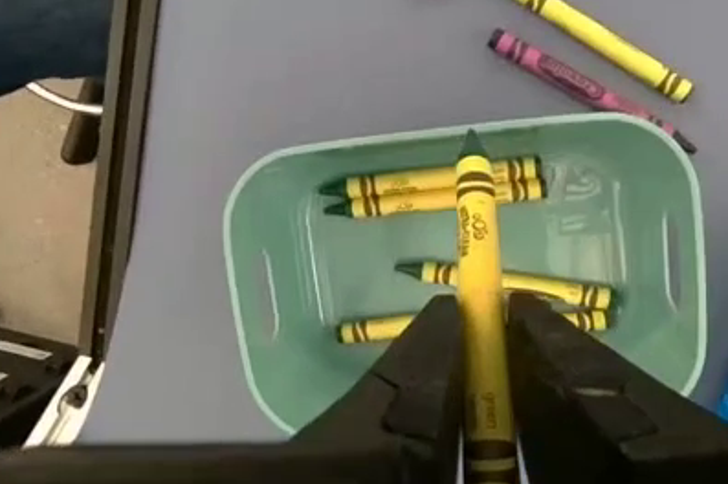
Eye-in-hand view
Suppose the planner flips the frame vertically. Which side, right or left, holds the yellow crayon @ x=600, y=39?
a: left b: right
b

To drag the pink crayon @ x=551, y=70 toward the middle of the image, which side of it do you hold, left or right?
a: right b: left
b

